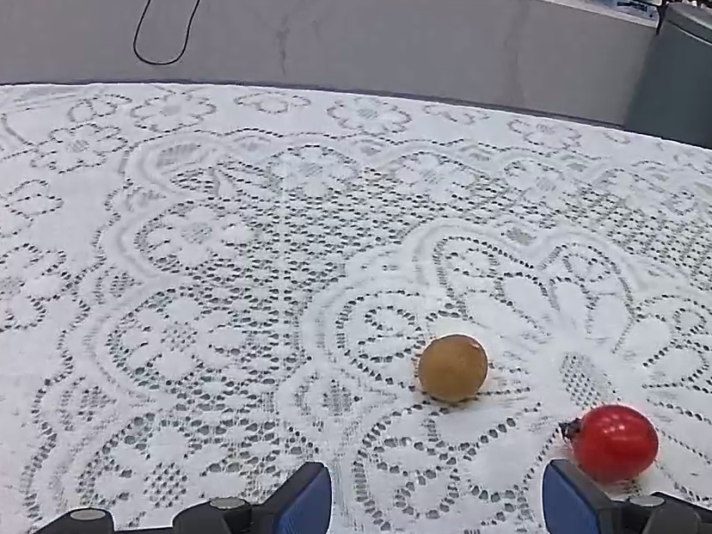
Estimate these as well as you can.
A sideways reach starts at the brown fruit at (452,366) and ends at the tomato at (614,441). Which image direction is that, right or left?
right
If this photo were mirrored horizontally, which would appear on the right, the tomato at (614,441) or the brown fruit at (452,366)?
the brown fruit
